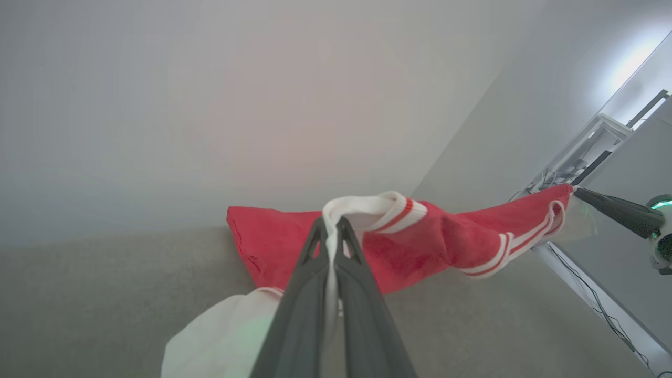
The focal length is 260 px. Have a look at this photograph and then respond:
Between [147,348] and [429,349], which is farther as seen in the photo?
[429,349]

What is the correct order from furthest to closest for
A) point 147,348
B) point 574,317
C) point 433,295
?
point 574,317, point 433,295, point 147,348

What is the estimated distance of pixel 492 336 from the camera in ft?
1.060

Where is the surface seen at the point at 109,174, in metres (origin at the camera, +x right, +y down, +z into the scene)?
(-0.279, -0.009, 0.315)

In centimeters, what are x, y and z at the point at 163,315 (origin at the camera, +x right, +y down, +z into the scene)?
(-14.2, 11.3, 21.2)

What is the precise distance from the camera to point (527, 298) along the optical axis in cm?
42.8

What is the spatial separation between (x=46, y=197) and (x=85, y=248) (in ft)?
0.449

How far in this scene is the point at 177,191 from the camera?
37.1 cm

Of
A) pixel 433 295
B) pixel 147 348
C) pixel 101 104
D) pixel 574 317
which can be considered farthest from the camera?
pixel 574 317

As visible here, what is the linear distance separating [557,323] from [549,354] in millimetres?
101

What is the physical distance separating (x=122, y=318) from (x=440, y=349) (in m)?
0.306

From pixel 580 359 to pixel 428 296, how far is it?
0.882 feet

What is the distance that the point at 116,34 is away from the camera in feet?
0.770

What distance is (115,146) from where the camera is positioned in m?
0.298

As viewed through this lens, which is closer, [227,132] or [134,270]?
[134,270]

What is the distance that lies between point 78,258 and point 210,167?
0.583ft

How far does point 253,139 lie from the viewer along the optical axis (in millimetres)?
370

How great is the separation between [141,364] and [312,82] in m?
0.335

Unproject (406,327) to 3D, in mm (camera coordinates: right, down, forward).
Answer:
(81, 163, 286)

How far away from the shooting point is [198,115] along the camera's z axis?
316 millimetres

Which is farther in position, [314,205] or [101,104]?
[314,205]

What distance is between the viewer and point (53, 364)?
162 millimetres

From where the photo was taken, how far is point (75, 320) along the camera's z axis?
188 millimetres
